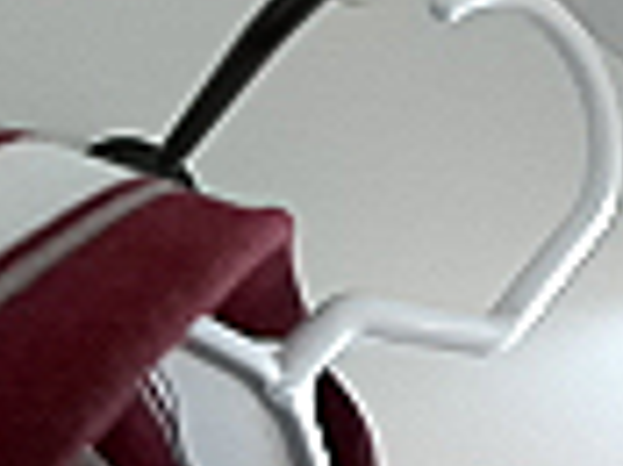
**How far away from the viewer does point column 3, row 103 sit (cm)? Leave out the unit.**
19.6

**20 cm: is point column 440, row 82 farther than that from the camera?**
Yes.

**between point column 411, row 261 and point column 46, row 32 which is further from camera**
point column 411, row 261

**what depth is point column 547, row 390 at
Measure in cm. Leave out the unit.**
27.2

**How far away does point column 411, row 204 sit from the point where this was shot (cm)? Leave out the unit.**
27.8

**what is distance of point column 368, row 139 to the camera
Measure in cm. Leave out the unit.**
28.0

**What's the length of the vector from point column 411, row 204 to point column 440, row 82 (cm)? Leave out the unit.**
7.2

